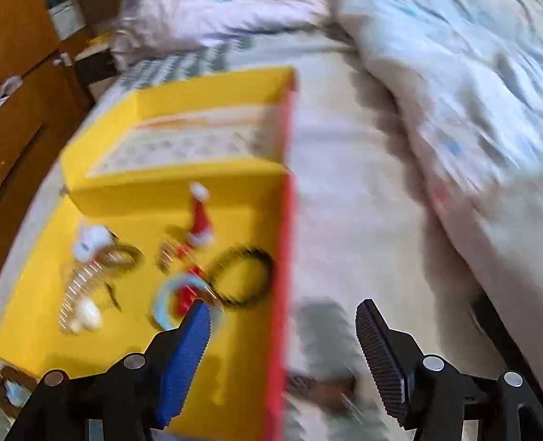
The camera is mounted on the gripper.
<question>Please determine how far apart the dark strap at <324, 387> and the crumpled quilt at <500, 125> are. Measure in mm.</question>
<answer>356</answer>
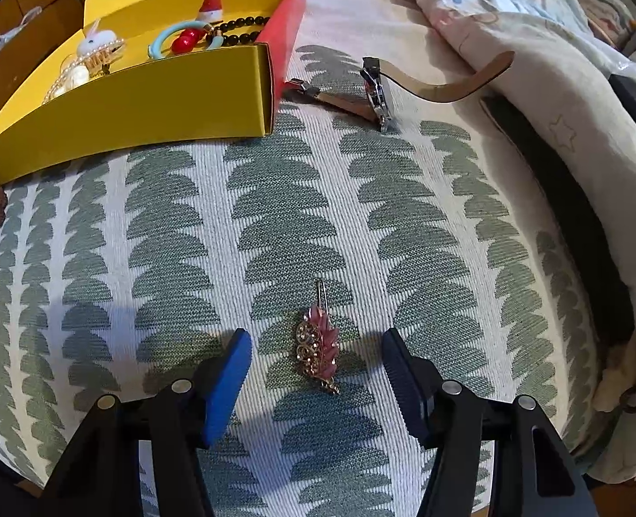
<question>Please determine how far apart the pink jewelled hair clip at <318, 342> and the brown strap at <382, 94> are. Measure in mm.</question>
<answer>135</answer>
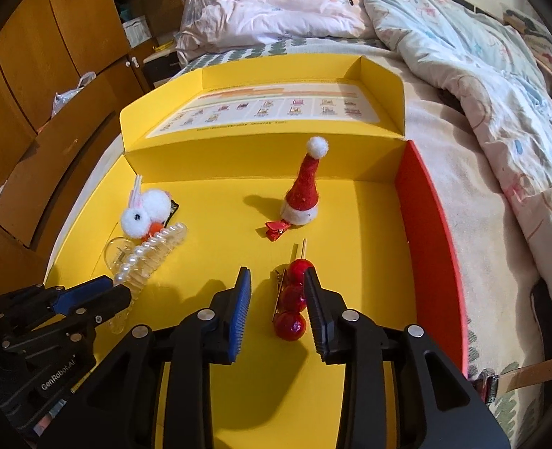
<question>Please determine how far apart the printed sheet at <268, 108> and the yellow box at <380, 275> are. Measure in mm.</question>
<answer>207</answer>
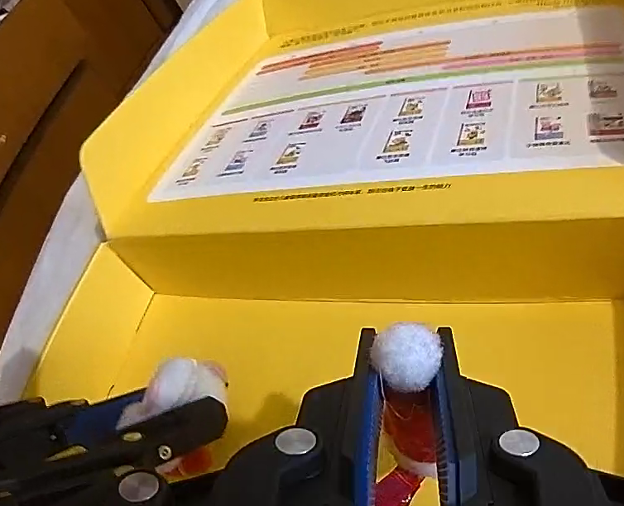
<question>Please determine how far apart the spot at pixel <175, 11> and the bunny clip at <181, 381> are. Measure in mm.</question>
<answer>1584</answer>
